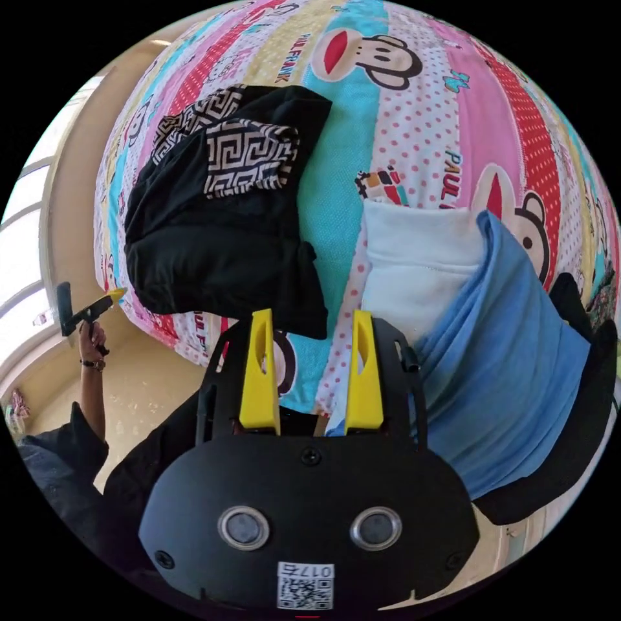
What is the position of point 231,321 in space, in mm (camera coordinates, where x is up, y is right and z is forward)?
(-6, -118, 253)

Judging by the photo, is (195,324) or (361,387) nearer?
(361,387)

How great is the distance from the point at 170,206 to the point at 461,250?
1.164 ft

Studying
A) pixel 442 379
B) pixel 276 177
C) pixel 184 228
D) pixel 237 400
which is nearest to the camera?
pixel 237 400

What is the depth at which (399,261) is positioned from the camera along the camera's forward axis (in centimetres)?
12.8

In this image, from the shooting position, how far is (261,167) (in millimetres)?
141

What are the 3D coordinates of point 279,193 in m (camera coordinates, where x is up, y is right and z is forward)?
(0.128, -0.033, 0.158)

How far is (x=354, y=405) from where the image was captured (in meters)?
0.06

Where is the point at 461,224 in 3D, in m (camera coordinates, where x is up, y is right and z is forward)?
(0.064, 0.104, 0.088)

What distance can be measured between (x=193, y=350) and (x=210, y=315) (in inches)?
4.33

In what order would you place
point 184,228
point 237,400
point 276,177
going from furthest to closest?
point 184,228 → point 276,177 → point 237,400

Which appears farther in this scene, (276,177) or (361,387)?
(276,177)

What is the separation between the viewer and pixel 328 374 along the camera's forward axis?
256 mm

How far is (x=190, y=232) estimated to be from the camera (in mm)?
204

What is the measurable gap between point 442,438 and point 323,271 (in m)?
0.20

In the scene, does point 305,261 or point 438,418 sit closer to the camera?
point 438,418

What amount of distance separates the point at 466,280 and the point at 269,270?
0.608 ft

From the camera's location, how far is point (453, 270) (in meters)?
0.10

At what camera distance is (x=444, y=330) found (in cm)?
10.6

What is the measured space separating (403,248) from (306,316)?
0.12 meters

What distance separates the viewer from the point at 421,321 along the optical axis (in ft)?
0.39

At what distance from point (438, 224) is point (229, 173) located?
8.65 inches

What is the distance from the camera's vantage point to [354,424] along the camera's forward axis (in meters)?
0.06
